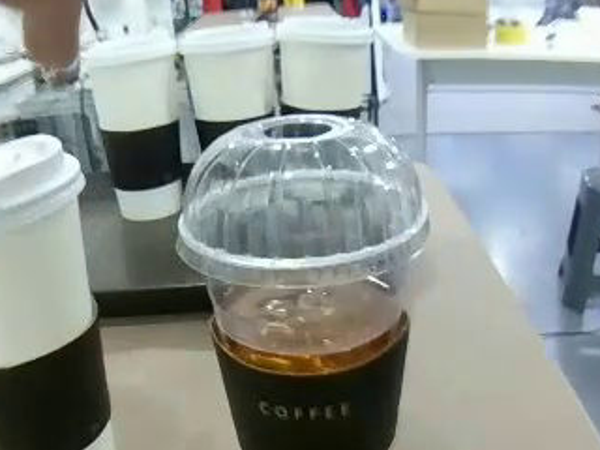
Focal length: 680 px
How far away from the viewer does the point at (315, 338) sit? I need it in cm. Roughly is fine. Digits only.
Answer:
23
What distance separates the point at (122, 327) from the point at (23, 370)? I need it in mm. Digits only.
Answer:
200
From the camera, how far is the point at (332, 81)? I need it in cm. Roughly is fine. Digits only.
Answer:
59
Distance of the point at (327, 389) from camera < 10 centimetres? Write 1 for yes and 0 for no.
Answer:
0
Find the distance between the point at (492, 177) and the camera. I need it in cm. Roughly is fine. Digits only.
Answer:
333
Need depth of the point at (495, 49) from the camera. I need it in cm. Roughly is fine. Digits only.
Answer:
162
